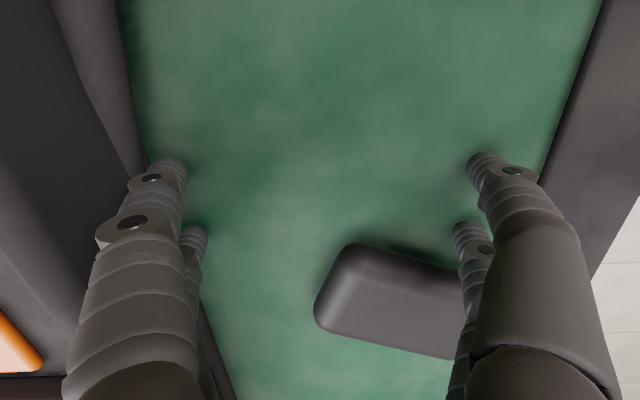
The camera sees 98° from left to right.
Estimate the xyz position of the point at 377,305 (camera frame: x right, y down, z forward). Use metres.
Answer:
(0.029, 0.053, 0.141)

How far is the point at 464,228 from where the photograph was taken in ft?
0.450

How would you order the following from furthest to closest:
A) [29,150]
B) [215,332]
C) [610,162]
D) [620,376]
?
1. [620,376]
2. [215,332]
3. [610,162]
4. [29,150]

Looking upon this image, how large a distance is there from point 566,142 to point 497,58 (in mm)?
49

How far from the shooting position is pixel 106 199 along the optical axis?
0.326ft

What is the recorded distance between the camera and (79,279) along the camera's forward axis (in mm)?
87

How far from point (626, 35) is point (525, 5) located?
0.039m

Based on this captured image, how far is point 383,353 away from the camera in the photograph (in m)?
0.201

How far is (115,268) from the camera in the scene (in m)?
0.060

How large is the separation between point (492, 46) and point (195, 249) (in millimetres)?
151

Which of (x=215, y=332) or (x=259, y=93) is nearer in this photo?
(x=259, y=93)

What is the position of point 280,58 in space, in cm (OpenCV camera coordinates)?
(-1.5, -5.6, 10.9)

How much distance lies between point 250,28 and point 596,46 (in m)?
0.129

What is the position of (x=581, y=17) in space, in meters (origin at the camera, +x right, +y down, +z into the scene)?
(0.097, -0.068, 0.103)

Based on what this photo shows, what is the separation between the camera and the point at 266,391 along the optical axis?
225 millimetres

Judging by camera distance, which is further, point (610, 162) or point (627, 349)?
point (627, 349)

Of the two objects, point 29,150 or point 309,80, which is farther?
point 309,80

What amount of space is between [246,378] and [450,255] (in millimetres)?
179

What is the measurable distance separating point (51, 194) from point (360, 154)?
10.9cm

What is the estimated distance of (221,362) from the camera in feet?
0.637

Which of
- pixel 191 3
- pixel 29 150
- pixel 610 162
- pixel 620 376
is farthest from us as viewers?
pixel 620 376

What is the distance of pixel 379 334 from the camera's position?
152 millimetres

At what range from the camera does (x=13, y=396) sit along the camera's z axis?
0.578ft
